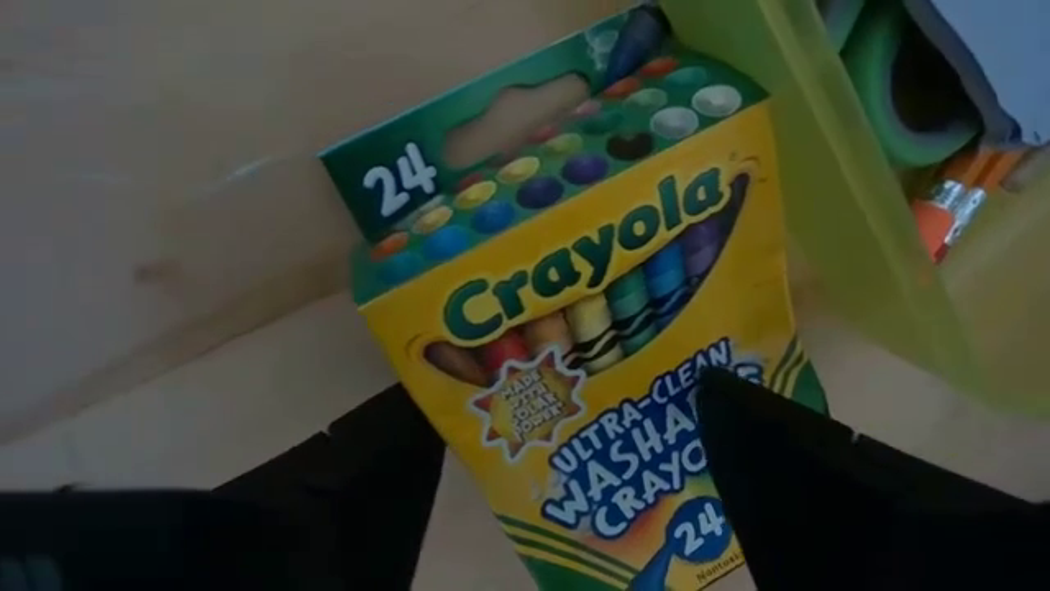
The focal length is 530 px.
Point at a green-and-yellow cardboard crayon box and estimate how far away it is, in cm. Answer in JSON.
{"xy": [570, 278], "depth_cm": 8.2}
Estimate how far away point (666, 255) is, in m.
0.086
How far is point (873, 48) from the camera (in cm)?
10.5
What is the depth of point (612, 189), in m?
0.079
